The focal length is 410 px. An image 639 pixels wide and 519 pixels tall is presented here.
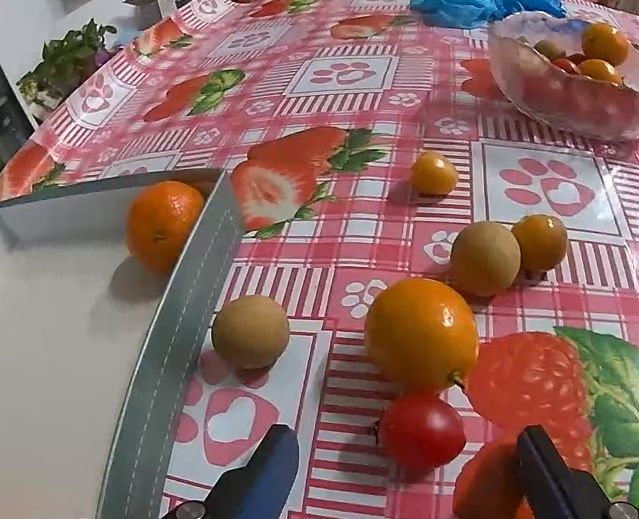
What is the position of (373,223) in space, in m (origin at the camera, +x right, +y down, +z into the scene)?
(0.023, -0.016, 0.179)

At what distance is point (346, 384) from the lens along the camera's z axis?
0.440 ft

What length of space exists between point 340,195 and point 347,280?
2.07 inches

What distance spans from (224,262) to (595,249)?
161 mm

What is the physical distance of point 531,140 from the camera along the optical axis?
0.202m

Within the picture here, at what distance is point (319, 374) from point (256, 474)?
5.5 centimetres

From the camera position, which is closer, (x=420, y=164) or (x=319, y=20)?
(x=420, y=164)

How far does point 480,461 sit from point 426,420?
0.091 ft

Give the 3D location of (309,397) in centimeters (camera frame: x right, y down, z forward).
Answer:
(-0.4, 4.7, 13.4)

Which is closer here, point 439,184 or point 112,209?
point 439,184

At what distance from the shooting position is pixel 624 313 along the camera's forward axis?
0.125 meters

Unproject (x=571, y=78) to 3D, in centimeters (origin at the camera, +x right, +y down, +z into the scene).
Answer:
(11.6, -9.6, 15.9)

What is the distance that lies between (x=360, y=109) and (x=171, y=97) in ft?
0.625

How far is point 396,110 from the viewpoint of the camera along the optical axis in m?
0.239

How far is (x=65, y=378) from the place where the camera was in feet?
0.524

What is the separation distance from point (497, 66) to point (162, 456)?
0.254 meters

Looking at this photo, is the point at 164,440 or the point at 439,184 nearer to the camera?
the point at 164,440

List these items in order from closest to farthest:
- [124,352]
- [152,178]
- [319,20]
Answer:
[124,352] → [152,178] → [319,20]

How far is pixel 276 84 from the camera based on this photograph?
29.5cm

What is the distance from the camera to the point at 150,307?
17.3 centimetres

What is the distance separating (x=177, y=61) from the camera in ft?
1.310

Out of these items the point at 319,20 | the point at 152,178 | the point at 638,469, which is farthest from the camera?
the point at 319,20

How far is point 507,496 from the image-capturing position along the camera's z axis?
97 mm
